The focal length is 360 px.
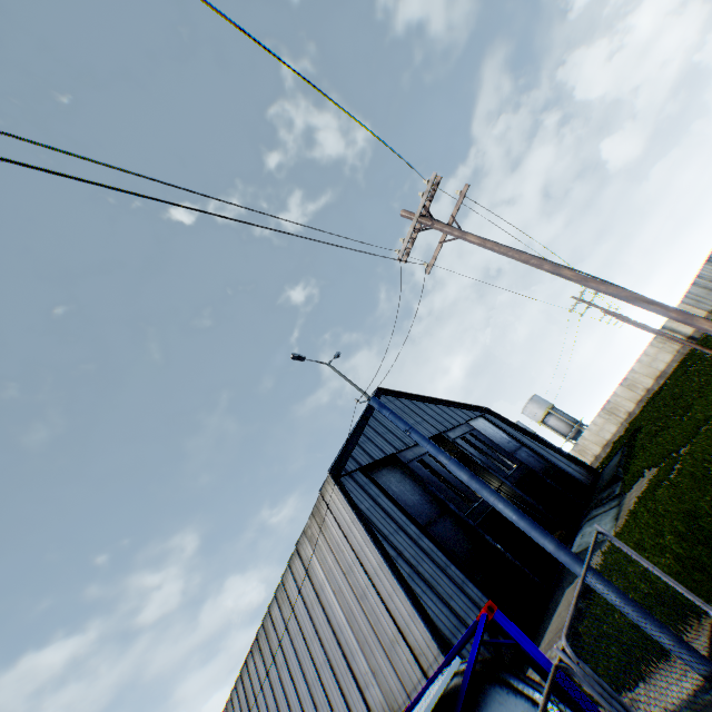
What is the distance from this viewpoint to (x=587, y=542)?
19.1m

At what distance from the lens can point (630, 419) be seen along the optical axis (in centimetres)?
4644

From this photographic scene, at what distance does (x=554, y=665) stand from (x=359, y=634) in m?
15.1

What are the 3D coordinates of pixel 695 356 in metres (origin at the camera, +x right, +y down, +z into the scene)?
(29.09, 0.05, 30.47)

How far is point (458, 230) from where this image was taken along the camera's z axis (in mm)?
8820

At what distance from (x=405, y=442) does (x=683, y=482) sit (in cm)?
1518

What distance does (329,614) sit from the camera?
1784 cm

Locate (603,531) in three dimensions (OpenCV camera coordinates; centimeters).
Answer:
(498, 353, 716)

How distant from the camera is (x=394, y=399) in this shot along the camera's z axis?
30688 mm

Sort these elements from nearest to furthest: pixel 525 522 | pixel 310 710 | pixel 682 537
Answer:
pixel 525 522 < pixel 682 537 < pixel 310 710

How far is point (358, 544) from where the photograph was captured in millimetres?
16562

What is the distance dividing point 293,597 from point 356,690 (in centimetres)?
604

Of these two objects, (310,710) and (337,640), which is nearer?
(337,640)

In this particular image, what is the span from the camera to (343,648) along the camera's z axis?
16.9m

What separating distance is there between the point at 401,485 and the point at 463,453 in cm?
1866

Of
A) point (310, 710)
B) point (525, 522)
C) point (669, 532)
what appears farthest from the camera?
point (310, 710)

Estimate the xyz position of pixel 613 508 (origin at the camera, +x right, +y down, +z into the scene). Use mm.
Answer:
(15283, 9077, 21125)

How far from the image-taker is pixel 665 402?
2898 cm

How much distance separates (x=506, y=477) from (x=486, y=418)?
360 inches

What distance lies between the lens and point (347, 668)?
16516 mm

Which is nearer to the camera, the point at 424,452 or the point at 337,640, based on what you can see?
the point at 337,640

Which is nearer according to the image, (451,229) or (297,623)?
(451,229)

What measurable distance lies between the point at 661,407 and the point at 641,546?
24.1m
